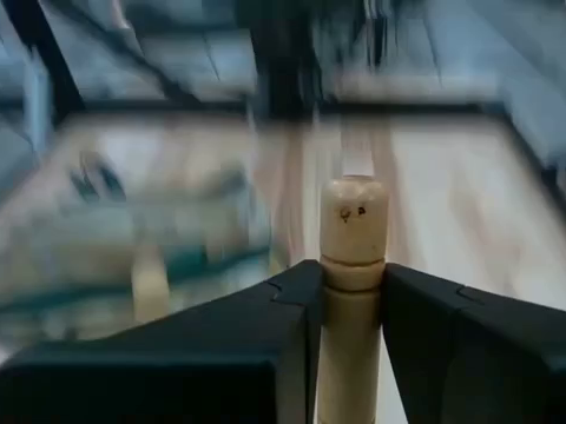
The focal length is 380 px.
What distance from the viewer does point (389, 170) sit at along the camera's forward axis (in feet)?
1.81

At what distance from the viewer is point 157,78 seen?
621 mm

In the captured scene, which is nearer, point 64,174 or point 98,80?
point 64,174

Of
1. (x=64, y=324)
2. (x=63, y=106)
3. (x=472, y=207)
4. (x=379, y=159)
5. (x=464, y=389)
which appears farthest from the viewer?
(x=63, y=106)

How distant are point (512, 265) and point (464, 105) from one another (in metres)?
0.35

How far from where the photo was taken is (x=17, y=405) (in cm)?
4.0

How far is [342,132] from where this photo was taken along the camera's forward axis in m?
0.63

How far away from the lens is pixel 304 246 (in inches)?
17.72

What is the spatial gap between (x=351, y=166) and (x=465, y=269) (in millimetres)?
225

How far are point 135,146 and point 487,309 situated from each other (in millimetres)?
633

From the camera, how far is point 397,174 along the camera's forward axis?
0.55m

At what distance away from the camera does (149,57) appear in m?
0.61

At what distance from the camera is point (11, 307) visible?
0.24 meters

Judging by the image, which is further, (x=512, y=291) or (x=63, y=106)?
(x=63, y=106)

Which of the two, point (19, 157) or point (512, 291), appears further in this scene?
point (19, 157)

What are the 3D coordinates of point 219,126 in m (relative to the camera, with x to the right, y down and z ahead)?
(-0.104, -0.144, 0.655)

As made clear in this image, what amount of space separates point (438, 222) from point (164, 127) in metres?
0.46

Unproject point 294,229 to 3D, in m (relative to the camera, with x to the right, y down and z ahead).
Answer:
(0.015, 0.021, 0.473)

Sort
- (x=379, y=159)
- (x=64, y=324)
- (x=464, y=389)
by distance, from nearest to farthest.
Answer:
1. (x=464, y=389)
2. (x=64, y=324)
3. (x=379, y=159)

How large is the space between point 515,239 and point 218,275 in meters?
0.38

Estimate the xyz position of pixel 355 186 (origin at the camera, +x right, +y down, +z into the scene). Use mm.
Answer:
(18, -6, 91)

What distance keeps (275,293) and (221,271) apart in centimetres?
18.5

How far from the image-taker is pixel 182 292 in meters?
0.25
